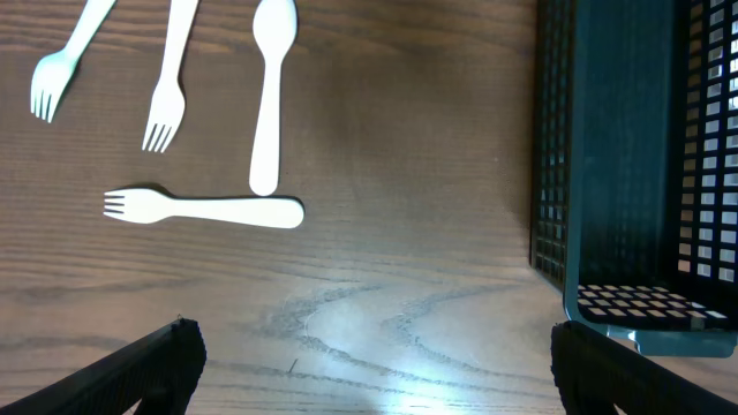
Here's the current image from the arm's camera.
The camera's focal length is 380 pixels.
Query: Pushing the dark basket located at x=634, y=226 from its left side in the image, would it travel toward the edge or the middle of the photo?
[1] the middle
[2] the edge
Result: 2
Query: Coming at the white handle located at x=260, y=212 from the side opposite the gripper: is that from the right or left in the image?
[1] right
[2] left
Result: 2
